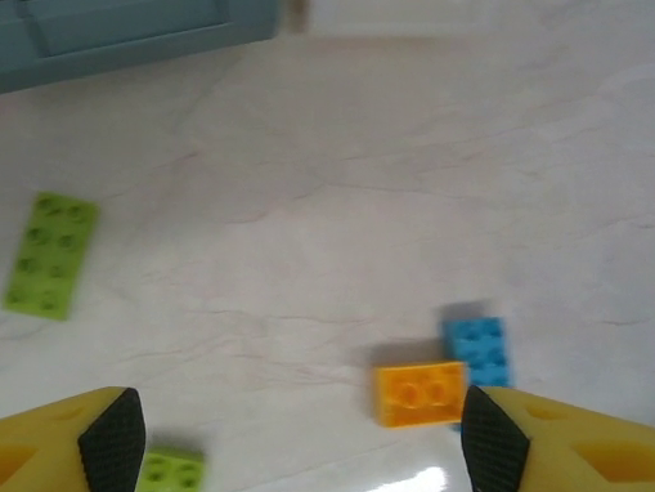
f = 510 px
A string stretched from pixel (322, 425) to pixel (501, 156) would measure 8.1 inches.
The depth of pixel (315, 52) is 12.6 inches.
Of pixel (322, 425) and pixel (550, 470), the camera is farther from pixel (322, 425).
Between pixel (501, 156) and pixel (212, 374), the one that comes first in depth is pixel (212, 374).
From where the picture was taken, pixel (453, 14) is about 12.0 inches away.
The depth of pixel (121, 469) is 3.3 inches.
